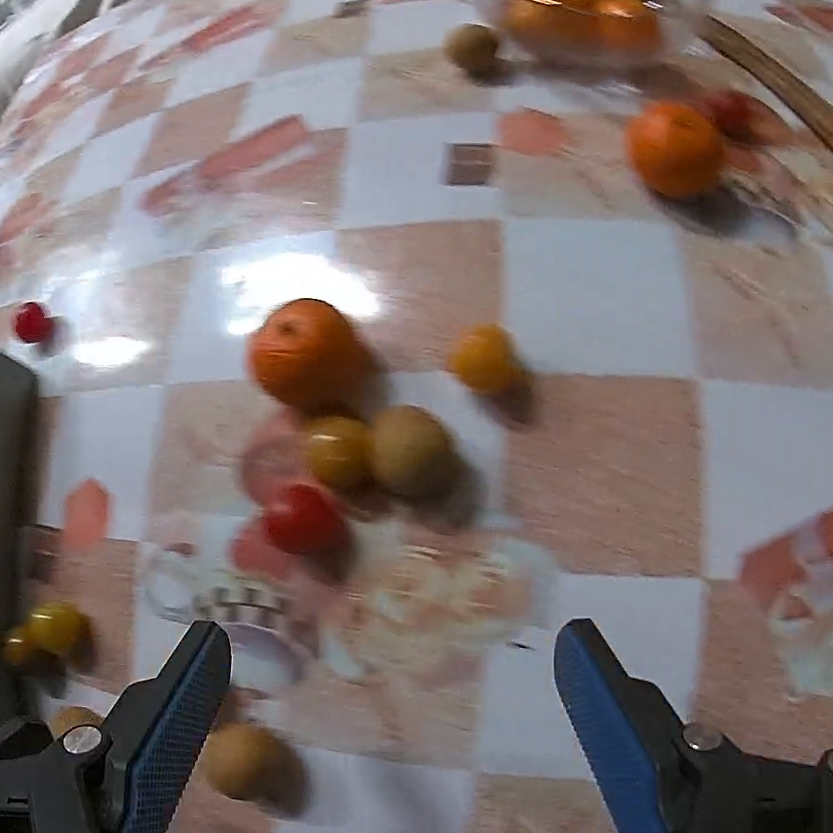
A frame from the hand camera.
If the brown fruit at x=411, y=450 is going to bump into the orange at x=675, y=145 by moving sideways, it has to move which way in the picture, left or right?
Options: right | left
right
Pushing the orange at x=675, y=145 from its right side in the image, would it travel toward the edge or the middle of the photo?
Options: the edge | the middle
the middle
